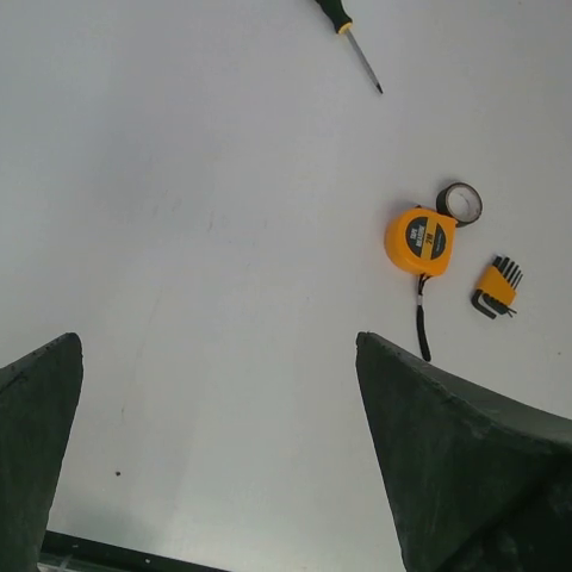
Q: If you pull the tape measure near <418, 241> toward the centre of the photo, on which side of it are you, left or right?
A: left
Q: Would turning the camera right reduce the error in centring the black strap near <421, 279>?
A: yes
